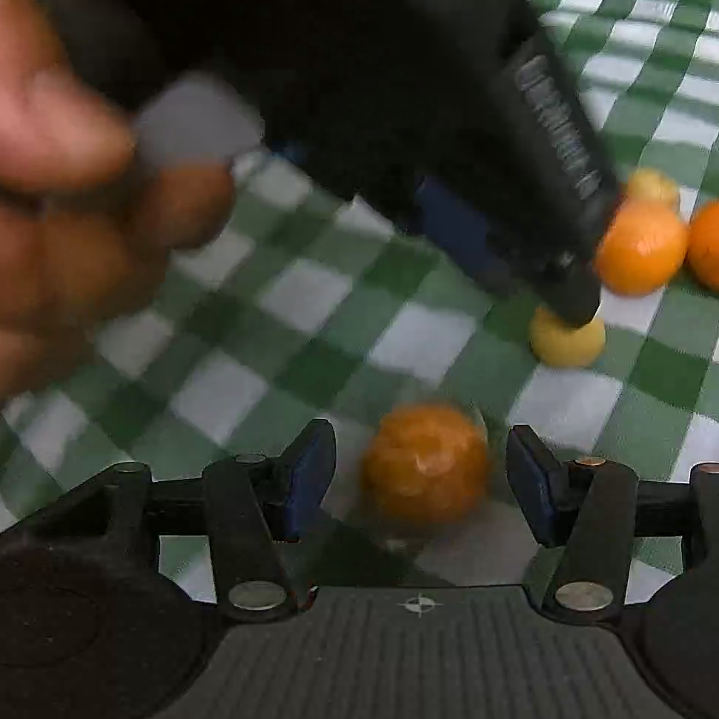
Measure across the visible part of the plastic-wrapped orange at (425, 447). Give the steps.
Real size ≈ 3.0 cm
Edge pixels: (425, 404), (425, 524)
Apparent size = 524 − 404 = 120 px
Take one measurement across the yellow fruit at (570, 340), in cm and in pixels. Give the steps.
Real size ≈ 2.7 cm
Edge pixels: (529, 332), (603, 347)
Apparent size = √((603 − 529)² + (347 − 332)²) = 76 px
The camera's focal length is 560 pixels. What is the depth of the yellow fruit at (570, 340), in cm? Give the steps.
Distance from the camera = focal length × real size ÷ apparent size = 560 × 2.7 ÷ 76 = 19.9 cm
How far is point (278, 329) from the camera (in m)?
0.225
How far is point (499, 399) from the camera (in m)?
0.192
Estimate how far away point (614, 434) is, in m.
0.175
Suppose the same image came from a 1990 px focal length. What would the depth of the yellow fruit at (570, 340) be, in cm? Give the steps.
Distance from the camera = focal length × real size ÷ apparent size = 1990 × 2.7 ÷ 76 = 70.7 cm
